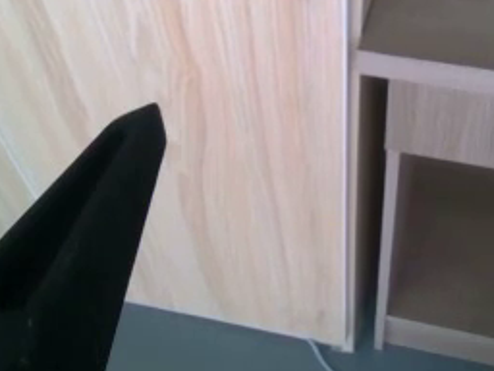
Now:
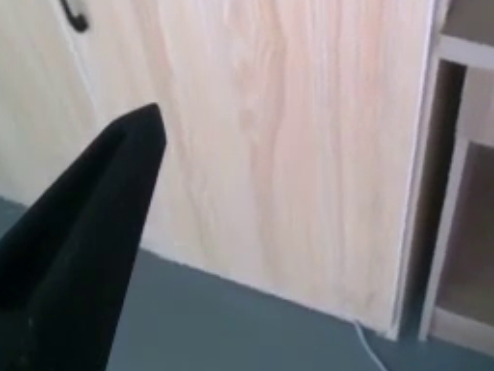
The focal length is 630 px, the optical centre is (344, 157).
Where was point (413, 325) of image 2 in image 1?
[368, 336]
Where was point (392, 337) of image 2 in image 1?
[348, 349]
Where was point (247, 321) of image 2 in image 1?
[199, 352]
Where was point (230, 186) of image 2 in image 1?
[163, 219]
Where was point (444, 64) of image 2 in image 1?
[365, 79]
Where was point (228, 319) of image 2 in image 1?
[178, 353]
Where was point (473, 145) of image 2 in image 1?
[405, 157]
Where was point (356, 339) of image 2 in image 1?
[311, 356]
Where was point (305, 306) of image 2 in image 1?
[257, 329]
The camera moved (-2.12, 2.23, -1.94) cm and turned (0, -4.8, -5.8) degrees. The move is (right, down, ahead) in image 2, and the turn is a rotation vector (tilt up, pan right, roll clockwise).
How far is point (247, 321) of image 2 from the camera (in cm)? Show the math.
Match in image 1: (199, 352)
Lens distortion: small
Without the rotation = (199, 352) rotated by (0, 4.8, 5.8) degrees = (235, 336)
Parallax in y = 336 - 321 = 15 px
Pixels from centre = 336 - 157 = 179 px
Depth = (focal length · move down - pixels from centre · move ahead) / parallax = (630 · 2.23 - 179 · (-1.94)) / 15 = (1404.9 - (-347.26)) / 15 = 1752.16 / 15 = 116.8 cm
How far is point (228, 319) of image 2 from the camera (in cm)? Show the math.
Match in image 1: (178, 353)
Lens distortion: small
Without the rotation = (178, 353) rotated by (0, 4.8, 5.8) degrees = (215, 334)
Parallax in y = 334 - 319 = 15 px
Pixels from centre = 334 - 157 = 177 px
Depth = (focal length · move down - pixels from centre · move ahead) / parallax = (630 · 2.23 - 177 · (-1.94)) / 15 = (1404.9 - (-343.38)) / 15 = 1748.28 / 15 = 116.6 cm
